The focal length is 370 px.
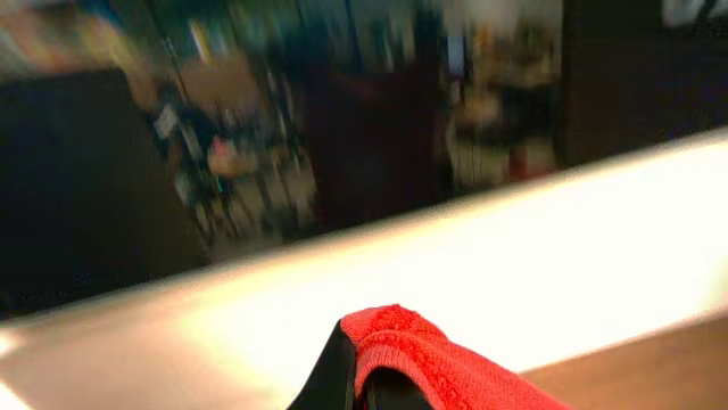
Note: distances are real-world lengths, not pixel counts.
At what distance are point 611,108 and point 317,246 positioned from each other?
52.3 cm

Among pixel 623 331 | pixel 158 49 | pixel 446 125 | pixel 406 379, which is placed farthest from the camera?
pixel 623 331

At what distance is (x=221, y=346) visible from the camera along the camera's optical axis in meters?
0.639

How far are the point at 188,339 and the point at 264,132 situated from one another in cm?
37.6

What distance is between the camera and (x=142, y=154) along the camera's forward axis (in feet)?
1.765

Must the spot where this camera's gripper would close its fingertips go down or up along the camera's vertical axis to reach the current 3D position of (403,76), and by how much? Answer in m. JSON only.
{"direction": "up", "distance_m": 0.220}

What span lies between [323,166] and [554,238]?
1.368 ft

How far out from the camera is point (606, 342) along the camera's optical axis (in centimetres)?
77.4

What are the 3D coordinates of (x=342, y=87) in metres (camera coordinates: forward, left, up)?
(0.533, 0.032, 0.171)

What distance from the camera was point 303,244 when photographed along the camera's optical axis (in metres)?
0.627

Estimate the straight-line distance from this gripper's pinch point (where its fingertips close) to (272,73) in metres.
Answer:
0.490

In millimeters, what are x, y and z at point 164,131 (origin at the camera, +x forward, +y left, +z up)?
(530, 290, 107)

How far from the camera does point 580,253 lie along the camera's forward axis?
664 millimetres

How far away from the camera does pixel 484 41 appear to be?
527mm

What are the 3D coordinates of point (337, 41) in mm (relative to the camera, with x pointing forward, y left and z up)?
(508, 38, 226)

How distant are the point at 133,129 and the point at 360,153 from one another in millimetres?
328

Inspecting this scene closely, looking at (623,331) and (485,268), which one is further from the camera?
(623,331)

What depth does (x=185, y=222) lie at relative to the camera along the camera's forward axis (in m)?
0.590

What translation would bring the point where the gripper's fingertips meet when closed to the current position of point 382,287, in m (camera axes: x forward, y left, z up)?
(0.538, -0.031, -0.106)

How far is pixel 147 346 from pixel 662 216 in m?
0.927

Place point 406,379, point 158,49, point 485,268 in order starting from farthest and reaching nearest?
point 485,268 → point 158,49 → point 406,379

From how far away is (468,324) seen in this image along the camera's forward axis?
69.7 centimetres

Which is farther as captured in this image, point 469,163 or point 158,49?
point 469,163

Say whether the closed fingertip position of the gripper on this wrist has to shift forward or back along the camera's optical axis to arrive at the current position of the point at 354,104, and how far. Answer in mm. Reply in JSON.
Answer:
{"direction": "forward", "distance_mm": 448}

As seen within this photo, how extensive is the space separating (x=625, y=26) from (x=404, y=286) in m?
0.518

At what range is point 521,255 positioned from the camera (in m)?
0.647
